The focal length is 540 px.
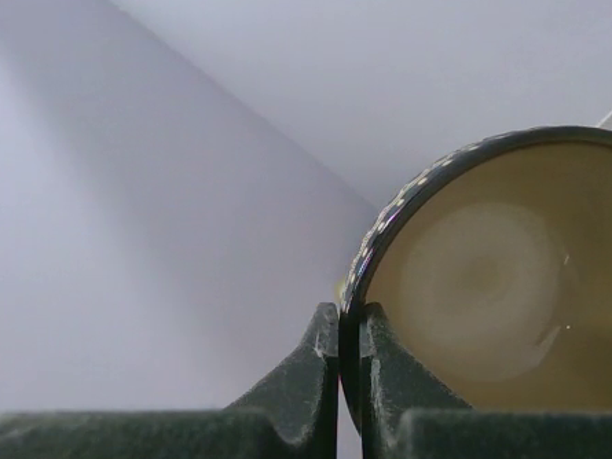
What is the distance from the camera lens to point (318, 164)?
838mm

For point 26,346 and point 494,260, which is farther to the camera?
point 26,346

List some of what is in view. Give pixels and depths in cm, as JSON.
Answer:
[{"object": "brown bowl", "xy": [552, 285], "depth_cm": 16.2}]

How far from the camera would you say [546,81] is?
0.439m

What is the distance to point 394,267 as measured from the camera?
0.155 metres

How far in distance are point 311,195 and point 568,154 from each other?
0.690m

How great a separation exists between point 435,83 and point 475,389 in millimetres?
420

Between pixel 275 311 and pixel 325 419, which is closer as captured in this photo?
pixel 325 419

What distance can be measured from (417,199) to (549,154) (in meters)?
0.043

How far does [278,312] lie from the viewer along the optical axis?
2.592ft

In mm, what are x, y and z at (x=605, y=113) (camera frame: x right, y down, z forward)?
(245, -96, 424)

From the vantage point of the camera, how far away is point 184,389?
2.452 ft

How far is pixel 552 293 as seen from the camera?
0.534 feet

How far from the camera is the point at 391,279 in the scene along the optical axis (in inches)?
6.13

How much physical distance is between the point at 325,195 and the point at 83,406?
0.442 m

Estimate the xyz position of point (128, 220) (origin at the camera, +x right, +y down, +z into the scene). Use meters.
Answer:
(-0.244, -0.012, 0.772)

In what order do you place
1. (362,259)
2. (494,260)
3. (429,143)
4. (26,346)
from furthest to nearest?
(26,346), (429,143), (494,260), (362,259)

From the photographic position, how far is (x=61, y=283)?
2.434ft
